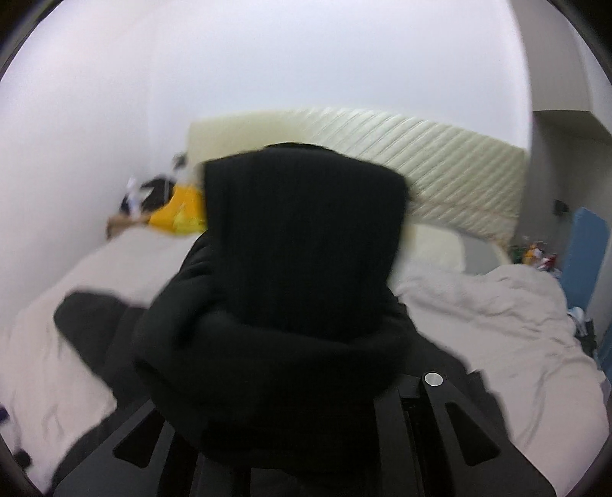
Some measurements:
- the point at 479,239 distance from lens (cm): 70.1
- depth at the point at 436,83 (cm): 72.1
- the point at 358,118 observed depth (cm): 84.0
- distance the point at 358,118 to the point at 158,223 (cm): 97.2
